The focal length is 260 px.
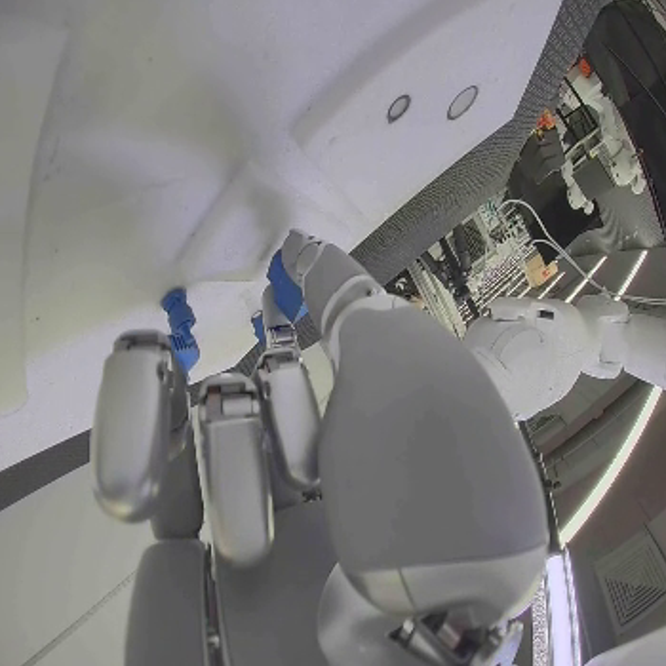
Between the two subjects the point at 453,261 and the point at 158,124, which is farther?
the point at 453,261

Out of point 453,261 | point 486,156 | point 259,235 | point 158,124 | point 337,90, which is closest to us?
point 158,124

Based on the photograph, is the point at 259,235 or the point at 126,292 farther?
the point at 259,235

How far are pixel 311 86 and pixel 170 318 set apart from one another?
0.359 ft

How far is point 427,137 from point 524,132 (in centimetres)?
27.9

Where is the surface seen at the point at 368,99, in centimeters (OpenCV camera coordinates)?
(1.3, -7.6, 8.8)

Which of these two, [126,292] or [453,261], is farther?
[453,261]

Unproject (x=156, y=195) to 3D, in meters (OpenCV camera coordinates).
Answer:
(-0.060, -0.038, 0.072)

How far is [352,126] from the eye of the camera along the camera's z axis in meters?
0.098

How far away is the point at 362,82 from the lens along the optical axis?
0.263 feet

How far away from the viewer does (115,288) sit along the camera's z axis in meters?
0.086

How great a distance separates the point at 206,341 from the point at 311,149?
15.8 cm

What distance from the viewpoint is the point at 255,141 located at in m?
0.082

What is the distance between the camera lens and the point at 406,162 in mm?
148

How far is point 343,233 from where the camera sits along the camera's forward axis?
192mm

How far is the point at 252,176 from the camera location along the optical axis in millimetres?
95

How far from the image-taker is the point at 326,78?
0.074 meters

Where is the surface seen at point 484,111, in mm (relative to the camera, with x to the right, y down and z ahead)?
(104, -127, 137)

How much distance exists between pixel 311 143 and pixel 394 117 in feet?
0.143

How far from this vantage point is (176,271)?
0.109m

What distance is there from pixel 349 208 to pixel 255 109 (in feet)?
0.324

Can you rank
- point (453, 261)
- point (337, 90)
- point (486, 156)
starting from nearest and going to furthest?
point (337, 90)
point (486, 156)
point (453, 261)
